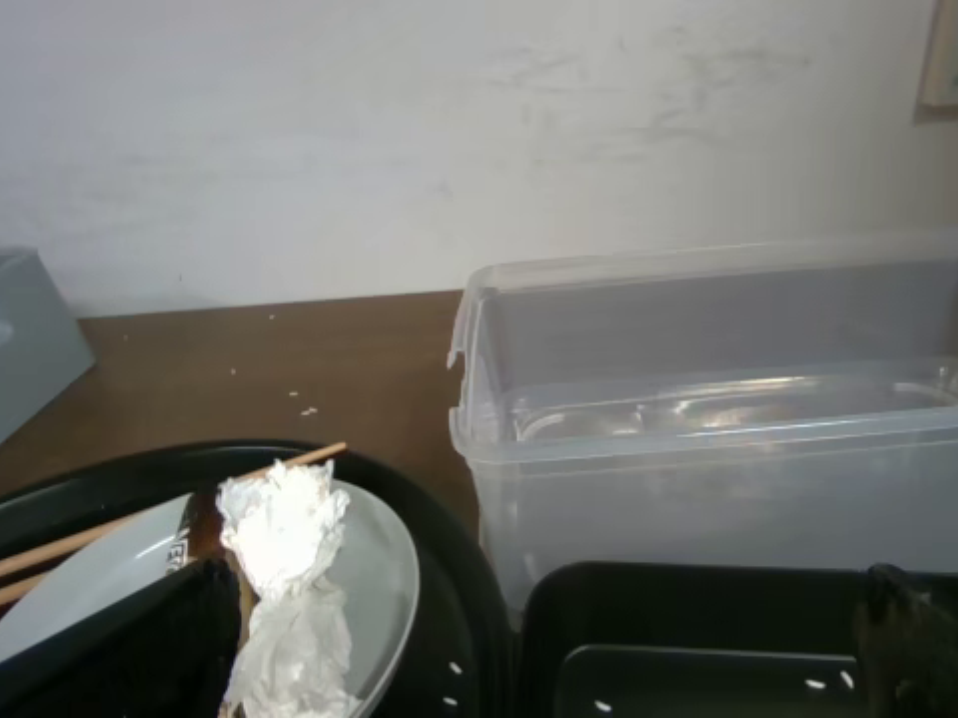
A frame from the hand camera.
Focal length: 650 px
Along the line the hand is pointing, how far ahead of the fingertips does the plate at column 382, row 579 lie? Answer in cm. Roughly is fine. 17 centimetres
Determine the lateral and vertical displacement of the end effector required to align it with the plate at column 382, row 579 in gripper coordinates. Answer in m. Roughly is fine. 0.08 metres left, 0.15 metres down
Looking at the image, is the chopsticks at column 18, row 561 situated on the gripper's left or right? left
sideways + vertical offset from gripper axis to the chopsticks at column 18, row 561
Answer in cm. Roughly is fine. 27 centimetres left, 16 centimetres down
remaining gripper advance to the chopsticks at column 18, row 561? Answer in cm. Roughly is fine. 18 centimetres
